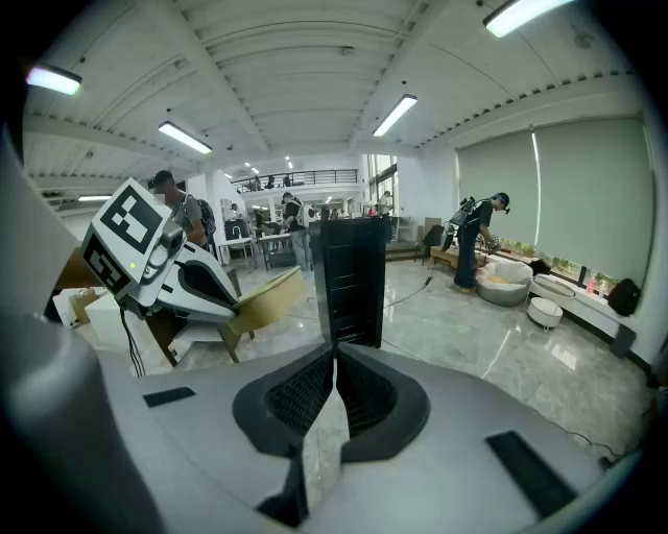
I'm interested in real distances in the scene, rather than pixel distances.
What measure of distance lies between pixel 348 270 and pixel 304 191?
4.493 m

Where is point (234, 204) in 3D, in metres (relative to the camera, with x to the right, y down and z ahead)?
(-2.758, -1.664, 3.716)

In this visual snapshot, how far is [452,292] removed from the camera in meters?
1.965

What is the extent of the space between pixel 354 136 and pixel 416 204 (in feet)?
8.265

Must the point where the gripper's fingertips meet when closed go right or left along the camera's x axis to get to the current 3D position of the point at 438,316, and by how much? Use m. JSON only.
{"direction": "right", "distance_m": 1.156}

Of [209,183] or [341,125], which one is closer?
[341,125]

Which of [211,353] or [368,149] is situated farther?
[368,149]

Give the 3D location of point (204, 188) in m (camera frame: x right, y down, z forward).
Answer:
(-3.373, -1.996, 3.110)

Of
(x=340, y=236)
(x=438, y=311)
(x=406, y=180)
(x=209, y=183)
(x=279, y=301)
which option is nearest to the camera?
(x=279, y=301)

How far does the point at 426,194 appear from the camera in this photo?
361.0cm

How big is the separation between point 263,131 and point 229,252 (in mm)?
2913

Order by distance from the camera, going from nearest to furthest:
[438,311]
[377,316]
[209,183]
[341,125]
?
[377,316]
[438,311]
[341,125]
[209,183]

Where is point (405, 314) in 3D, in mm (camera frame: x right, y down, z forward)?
(789, 549, 1655)

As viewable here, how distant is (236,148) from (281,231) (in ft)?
7.606

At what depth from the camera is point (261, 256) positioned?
13.275 ft

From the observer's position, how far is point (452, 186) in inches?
109.07

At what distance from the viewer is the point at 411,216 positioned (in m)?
4.308

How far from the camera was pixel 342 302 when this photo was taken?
1.335 m

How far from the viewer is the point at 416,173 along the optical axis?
374.3 cm

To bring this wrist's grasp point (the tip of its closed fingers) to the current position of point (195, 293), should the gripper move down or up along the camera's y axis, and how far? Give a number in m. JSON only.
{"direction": "up", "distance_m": 0.021}

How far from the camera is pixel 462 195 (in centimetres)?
266.3

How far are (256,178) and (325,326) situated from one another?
196.05 inches

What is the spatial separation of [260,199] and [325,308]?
4720 millimetres

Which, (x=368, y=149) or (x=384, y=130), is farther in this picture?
(x=368, y=149)

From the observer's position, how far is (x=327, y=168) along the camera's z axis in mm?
4679

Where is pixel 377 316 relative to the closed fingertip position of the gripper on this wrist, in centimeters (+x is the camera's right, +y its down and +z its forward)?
(31.7, 32.5, 101.7)

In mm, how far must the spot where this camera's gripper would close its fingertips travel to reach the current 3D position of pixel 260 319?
131
